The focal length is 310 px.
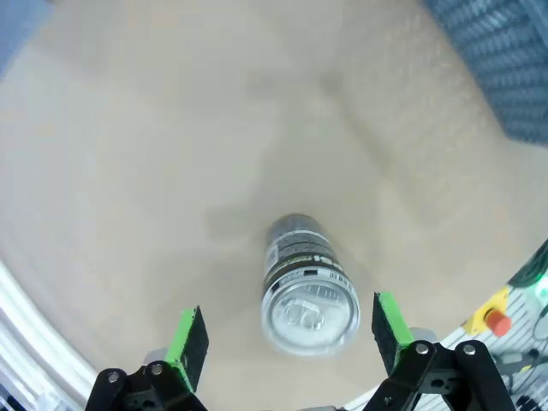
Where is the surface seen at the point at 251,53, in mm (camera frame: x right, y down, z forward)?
(-20, -136, 247)

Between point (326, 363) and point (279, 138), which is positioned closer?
point (279, 138)

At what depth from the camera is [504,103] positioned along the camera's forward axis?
0.226m

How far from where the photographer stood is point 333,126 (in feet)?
0.866

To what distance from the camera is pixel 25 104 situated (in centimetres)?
25.3

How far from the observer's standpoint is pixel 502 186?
27.6cm

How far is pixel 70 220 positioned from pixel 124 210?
0.073 m

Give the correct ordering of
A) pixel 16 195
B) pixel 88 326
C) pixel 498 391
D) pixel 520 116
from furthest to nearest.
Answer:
pixel 88 326 > pixel 16 195 > pixel 520 116 > pixel 498 391

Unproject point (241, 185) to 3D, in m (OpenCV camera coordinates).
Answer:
(-0.030, -0.022, 0.277)

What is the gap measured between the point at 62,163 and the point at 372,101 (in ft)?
1.031

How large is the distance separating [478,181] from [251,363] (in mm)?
319

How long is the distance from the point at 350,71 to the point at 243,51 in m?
0.095

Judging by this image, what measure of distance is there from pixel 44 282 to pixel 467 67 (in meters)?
0.536

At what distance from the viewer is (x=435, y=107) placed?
257 mm

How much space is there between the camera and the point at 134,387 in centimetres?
8.5

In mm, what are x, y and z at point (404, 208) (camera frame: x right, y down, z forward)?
(126, -2, 283)

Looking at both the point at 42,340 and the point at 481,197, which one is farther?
the point at 42,340

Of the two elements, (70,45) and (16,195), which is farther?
(16,195)

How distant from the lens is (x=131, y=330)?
1.040ft

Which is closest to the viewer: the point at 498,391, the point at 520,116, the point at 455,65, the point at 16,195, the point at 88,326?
the point at 498,391

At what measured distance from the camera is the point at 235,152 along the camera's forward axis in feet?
0.885

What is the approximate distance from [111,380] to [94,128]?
0.840 ft

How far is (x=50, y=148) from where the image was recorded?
266 millimetres
